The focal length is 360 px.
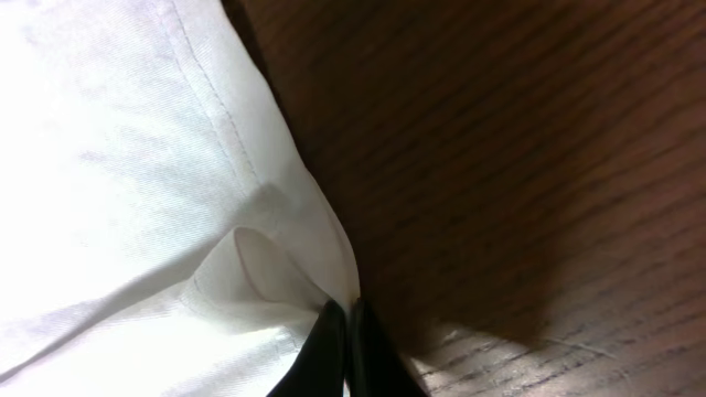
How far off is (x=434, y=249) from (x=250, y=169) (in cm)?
5.0

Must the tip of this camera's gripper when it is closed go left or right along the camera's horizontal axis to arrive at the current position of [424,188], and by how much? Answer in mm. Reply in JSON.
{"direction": "right", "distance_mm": 18}

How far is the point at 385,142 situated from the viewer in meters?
0.09

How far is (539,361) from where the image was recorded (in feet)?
0.29

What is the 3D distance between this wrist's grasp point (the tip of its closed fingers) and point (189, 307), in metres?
0.04

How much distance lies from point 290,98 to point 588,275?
83 millimetres

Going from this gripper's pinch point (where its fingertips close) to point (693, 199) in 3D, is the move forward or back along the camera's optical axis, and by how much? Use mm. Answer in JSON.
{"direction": "back", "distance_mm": 21}

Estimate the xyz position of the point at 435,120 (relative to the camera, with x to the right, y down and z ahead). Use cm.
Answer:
(2.0, -1.8, 8.5)

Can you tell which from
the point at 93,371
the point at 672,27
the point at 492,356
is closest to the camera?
the point at 672,27

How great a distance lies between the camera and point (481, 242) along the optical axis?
8.6 cm

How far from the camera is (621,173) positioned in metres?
0.08

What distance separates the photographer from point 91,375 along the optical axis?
4.53 inches

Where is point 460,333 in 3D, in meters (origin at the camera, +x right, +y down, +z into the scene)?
(0.028, 0.035, 0.092)

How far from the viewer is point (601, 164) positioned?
0.252 feet

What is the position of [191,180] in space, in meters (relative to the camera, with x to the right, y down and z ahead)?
(-0.042, -0.004, 0.094)

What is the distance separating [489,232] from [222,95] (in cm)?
7.3

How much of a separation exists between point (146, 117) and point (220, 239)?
0.04m

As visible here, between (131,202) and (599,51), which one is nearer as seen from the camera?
(599,51)

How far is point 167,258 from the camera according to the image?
0.10 meters

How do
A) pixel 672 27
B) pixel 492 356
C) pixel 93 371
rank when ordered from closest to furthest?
pixel 672 27 → pixel 492 356 → pixel 93 371

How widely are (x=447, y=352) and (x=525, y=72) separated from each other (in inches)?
2.79

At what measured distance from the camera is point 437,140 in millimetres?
85

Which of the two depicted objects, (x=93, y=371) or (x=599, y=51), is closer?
(x=599, y=51)

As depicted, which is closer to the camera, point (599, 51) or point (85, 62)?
point (599, 51)

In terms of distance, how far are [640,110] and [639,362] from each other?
2.23 inches

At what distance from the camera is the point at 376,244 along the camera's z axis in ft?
0.31

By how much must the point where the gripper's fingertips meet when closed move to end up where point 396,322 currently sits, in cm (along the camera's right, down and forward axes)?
(1.3, -0.1, 0.1)
